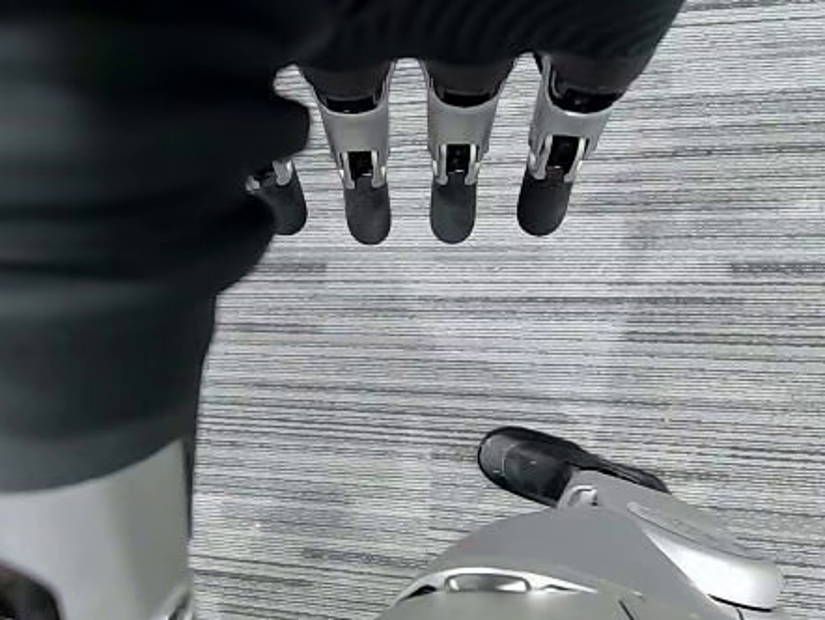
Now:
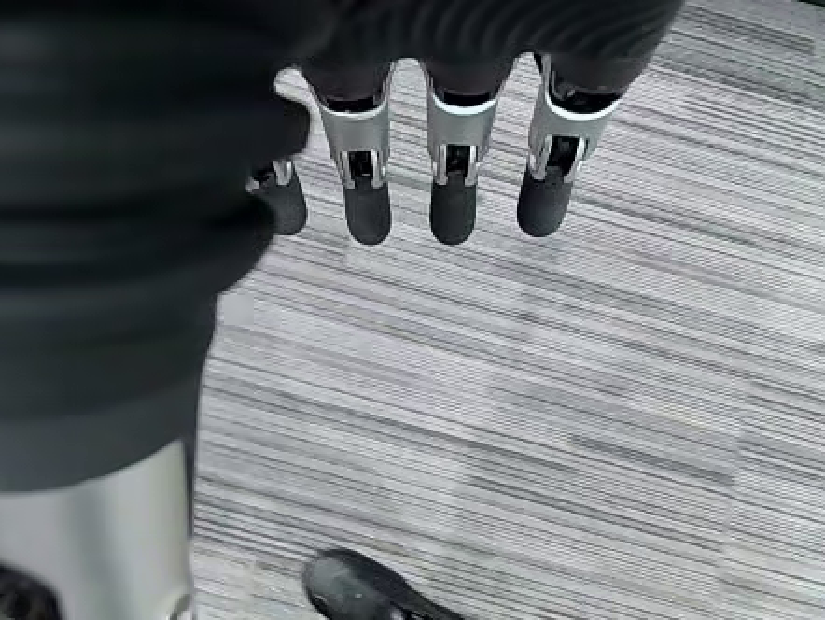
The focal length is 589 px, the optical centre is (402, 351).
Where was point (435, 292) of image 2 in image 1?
hidden
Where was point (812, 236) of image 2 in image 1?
out of view
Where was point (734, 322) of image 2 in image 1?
out of view
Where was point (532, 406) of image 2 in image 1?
[677, 245]
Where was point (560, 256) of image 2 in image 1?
[674, 77]
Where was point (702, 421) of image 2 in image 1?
out of view
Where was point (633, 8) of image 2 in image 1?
on the gripper
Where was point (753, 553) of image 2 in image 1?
out of view
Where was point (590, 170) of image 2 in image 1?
out of view
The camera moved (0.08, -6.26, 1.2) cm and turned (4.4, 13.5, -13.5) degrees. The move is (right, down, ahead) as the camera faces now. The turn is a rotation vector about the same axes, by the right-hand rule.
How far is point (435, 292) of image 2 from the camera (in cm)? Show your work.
Match in image 1: hidden, so can't triangulate
Estimated depth ~ 60.2 cm
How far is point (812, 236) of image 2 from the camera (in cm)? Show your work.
Match in image 1: out of view, so can't triangulate
Estimated depth ~ 62.7 cm
